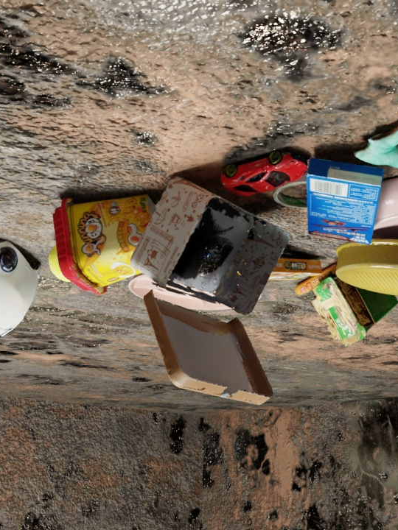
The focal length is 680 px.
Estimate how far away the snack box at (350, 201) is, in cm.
82.0
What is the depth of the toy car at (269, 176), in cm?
79.1
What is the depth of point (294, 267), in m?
1.085
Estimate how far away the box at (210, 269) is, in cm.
84.5
